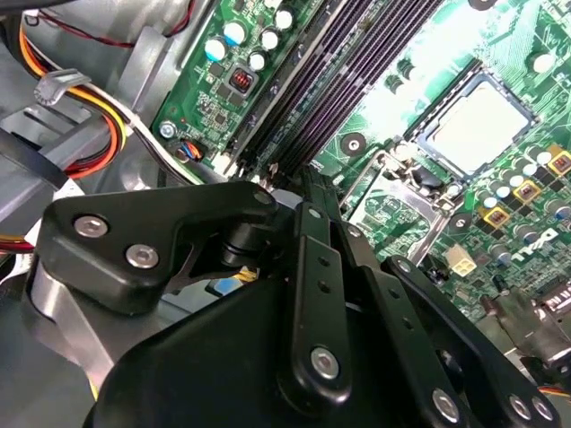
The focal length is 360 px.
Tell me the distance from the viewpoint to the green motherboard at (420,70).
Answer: About 5.8 in.
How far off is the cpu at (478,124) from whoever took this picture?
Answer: About 6.0 in.
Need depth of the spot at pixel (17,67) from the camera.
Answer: About 4.9 in.
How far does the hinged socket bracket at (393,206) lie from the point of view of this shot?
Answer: About 7.3 in.
